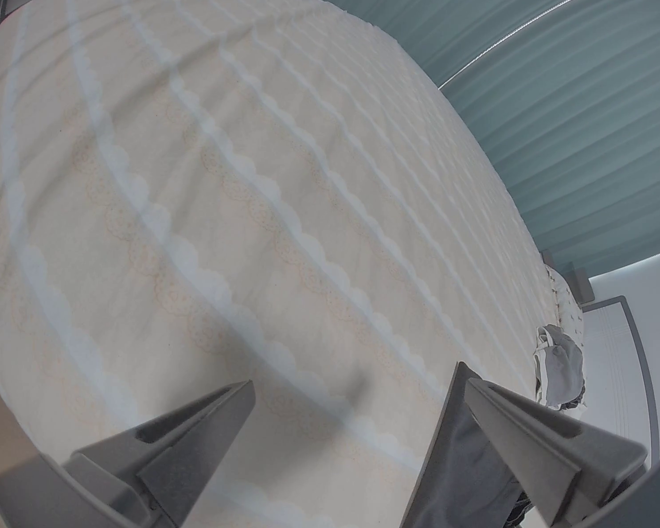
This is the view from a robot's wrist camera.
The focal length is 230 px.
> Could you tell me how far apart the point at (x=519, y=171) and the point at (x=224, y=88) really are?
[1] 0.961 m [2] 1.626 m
[2] 1.626 m
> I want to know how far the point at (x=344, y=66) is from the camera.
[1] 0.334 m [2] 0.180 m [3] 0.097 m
[1] 0.334 m
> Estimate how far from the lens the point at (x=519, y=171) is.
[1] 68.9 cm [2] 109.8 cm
[2] 109.8 cm
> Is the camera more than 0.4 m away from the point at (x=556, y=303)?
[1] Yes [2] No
[1] Yes
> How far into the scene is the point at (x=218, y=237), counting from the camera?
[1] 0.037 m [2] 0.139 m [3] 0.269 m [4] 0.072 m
[2] 0.139 m
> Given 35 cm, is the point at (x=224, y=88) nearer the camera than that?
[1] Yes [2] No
[1] Yes
